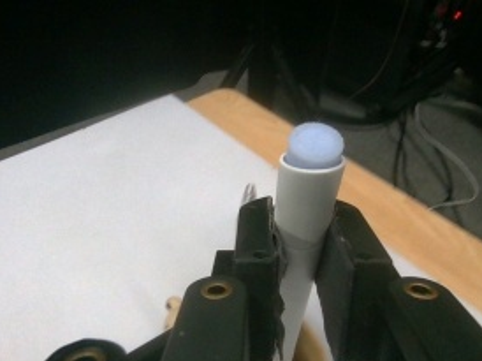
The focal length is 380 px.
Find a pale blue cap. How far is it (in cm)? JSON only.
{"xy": [317, 141], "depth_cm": 8.0}
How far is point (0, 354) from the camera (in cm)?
26.7
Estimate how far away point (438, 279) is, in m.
0.352
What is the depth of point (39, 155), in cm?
41.7
